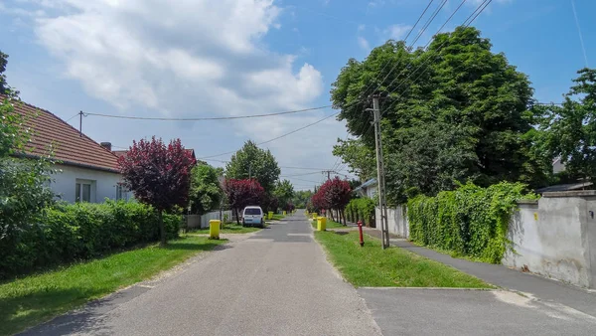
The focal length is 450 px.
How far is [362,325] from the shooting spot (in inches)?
259

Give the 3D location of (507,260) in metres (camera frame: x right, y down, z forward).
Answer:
(5.92, 2.63, 12.66)

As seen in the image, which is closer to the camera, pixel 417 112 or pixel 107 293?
pixel 107 293

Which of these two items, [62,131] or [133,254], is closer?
[133,254]

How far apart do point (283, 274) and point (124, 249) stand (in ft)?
29.0

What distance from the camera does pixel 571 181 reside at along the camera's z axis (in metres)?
33.2

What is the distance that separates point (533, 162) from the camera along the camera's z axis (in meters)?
27.2

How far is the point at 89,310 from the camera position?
7500 mm

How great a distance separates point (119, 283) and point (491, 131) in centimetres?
2495

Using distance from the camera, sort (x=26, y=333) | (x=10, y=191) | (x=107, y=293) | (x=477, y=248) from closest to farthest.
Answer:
(x=26, y=333)
(x=10, y=191)
(x=107, y=293)
(x=477, y=248)

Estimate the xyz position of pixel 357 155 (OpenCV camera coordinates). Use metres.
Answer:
(7.05, -1.48, 53.34)

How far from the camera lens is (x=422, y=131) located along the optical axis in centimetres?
2333

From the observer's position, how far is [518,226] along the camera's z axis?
12086 millimetres

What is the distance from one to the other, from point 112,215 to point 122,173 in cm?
263

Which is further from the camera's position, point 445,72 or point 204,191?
point 204,191

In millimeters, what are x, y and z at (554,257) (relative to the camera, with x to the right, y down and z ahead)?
(5913, 2070, 10297)

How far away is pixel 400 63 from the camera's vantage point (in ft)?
96.3

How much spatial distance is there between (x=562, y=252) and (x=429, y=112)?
16915 millimetres

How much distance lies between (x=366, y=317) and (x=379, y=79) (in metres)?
24.2

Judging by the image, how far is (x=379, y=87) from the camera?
2747cm

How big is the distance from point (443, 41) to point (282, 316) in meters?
27.4

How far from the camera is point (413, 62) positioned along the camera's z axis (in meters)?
28.4

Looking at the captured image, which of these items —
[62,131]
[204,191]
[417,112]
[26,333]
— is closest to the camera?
[26,333]
